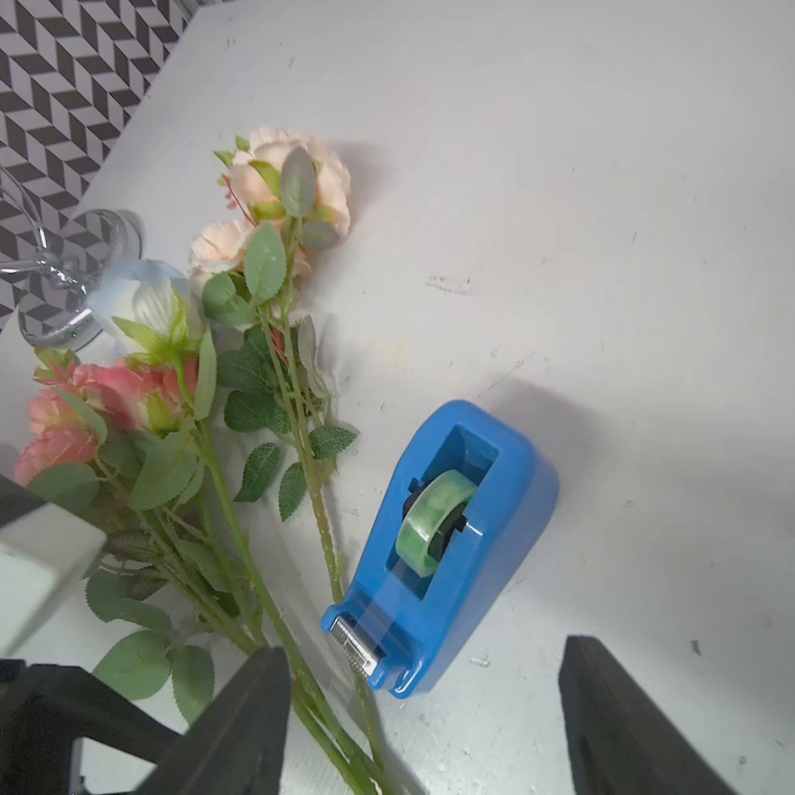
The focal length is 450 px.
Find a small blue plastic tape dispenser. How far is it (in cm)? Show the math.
Position in the image: (472, 492)
Edge pixels: (358, 668), (513, 429)
Span in the image = sqrt((513 - 358)**2 + (668 - 429)**2) = 285 px
Physical span ~ 10.4 cm
Depth = focal length * physical span / span in the image = 450 * 10.4 / 285 = 16.4 cm
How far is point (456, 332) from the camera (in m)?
0.245
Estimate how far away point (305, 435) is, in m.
0.249
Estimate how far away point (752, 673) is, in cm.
15.1
